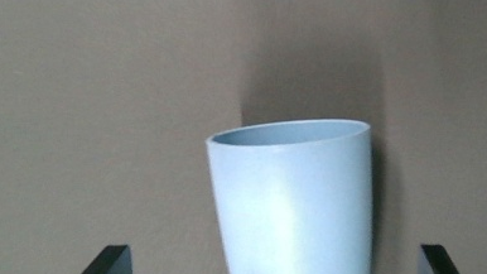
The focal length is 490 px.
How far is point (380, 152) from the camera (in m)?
0.27
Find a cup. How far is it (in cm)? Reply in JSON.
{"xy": [290, 182], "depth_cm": 20.4}
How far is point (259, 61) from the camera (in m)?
0.27
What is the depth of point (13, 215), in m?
0.28
